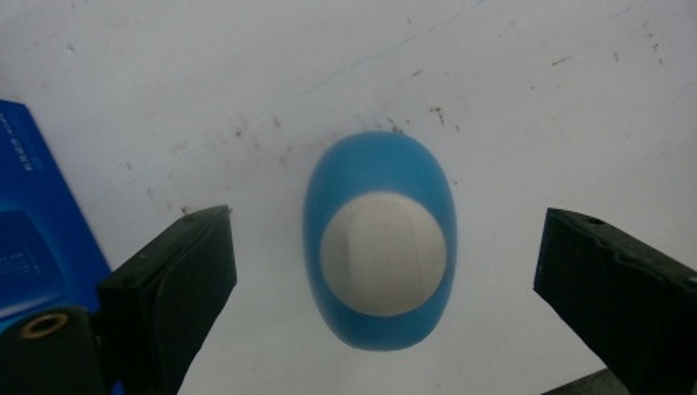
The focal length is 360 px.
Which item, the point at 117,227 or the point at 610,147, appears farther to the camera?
the point at 117,227

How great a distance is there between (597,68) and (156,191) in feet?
1.16

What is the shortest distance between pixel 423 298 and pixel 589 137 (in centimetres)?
25.2

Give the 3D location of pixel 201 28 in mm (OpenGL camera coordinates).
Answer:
(-114, 130, -273)

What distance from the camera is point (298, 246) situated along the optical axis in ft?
0.94

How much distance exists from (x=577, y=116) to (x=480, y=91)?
0.08 meters

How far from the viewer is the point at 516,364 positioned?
28.7 centimetres

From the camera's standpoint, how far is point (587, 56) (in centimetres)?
26.3

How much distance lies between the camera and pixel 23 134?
10.63 inches

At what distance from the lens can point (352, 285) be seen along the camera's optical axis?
0.289 feet

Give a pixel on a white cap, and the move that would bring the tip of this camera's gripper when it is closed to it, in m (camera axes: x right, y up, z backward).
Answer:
[382, 247], offset (-0.002, -0.004, 0.028)

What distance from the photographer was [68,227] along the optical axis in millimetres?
271

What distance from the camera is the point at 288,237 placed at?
285 mm

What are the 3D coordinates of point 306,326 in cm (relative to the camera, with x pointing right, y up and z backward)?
(-3.5, -10.5, -29.2)

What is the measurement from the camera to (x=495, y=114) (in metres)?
0.27

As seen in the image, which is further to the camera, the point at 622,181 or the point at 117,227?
the point at 117,227

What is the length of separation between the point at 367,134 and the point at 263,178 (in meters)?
0.09
